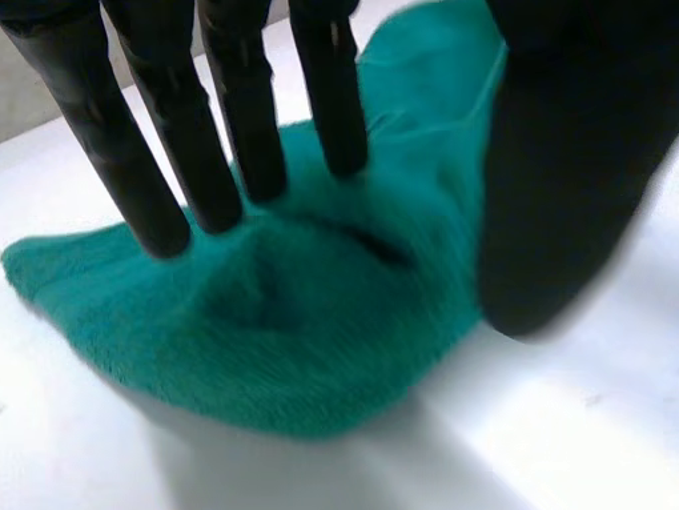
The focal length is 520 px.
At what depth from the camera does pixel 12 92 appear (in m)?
0.688

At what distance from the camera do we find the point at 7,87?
2.237ft

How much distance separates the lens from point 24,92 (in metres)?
0.695

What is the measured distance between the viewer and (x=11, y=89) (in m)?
0.686

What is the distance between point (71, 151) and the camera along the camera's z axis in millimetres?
599

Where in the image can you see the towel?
(284, 321)

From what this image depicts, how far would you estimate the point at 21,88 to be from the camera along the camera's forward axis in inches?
27.22

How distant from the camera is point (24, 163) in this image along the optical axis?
0.605 metres

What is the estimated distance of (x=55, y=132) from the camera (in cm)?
67.1
